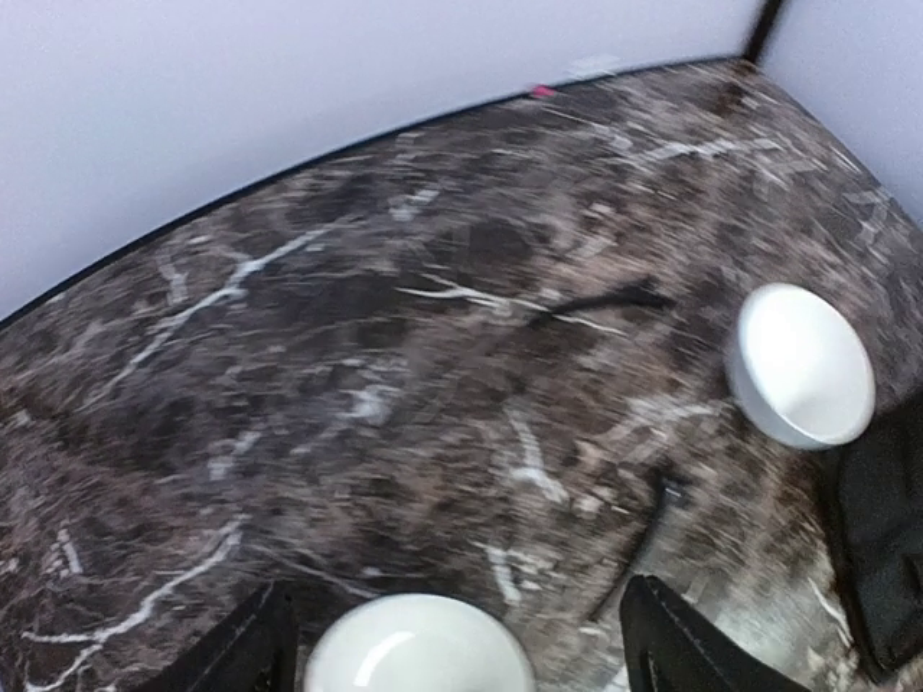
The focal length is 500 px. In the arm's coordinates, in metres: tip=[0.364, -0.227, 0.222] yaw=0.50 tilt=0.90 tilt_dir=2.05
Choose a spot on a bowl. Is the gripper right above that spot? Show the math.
Bowl: pixel (799, 368)
Where the gripper would land: (452, 597)
Offset right in the picture ~ 0.268 m
Offset up in the picture ~ 0.135 m
Picture right, in the arm's axes = (cos(yaw), sin(yaw)) = (cos(0.50), sin(0.50)) = (0.878, 0.479)
Picture up, in the arm's axes = (-sin(yaw), cos(yaw)) = (-0.479, 0.878)
Move = offset right * picture right + offset up * picture up = 0.268 * (0.878, 0.479) + 0.135 * (-0.479, 0.878) = (0.171, 0.247) m
Goal = tip + move = (0.364, -0.227) + (0.171, 0.247) = (0.535, 0.020) m
Length of the move = sqrt(0.171**2 + 0.247**2) = 0.300 m
Lined up (within 0.02 m)? 0.300 >= 0.02, so no
